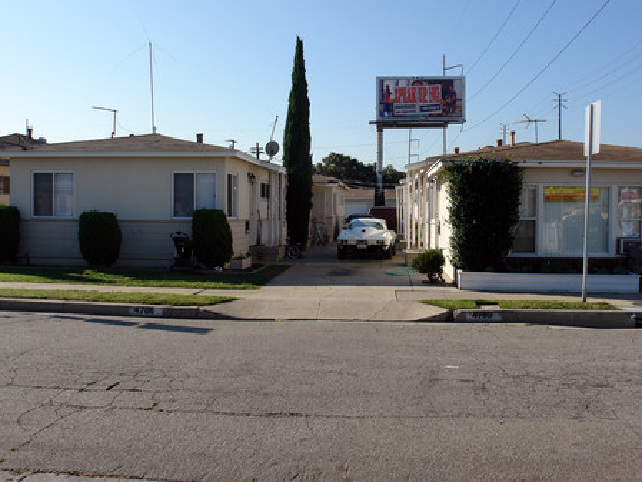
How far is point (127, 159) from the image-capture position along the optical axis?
16.7 m

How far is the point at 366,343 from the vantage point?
8.22 m

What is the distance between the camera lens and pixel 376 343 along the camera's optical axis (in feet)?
27.0

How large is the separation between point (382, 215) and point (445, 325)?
23447 millimetres

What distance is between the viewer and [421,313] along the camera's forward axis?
10509 mm

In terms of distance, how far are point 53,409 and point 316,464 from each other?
2.55 metres

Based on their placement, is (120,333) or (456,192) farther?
(456,192)

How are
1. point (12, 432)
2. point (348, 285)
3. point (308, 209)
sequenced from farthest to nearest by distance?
point (308, 209)
point (348, 285)
point (12, 432)

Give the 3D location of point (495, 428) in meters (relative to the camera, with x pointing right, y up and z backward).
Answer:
(1.44, -1.55, -4.93)

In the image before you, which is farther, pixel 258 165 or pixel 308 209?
pixel 308 209

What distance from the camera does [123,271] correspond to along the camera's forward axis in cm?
1549

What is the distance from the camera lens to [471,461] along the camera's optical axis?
4321 millimetres

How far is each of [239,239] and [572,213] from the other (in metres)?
9.44

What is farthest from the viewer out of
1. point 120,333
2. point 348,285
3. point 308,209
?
point 308,209

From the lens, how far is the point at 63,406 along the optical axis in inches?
216

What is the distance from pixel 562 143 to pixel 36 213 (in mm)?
15136

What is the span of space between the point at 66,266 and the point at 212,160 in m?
4.86

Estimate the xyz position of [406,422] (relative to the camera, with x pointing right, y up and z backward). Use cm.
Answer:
(73, -153, -508)

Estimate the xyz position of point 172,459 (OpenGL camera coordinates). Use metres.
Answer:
(-1.05, -1.56, -4.39)

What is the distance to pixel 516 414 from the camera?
528 cm

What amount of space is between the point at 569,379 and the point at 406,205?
64.3 ft

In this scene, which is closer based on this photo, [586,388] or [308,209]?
[586,388]

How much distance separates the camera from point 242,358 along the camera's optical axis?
24.0 ft
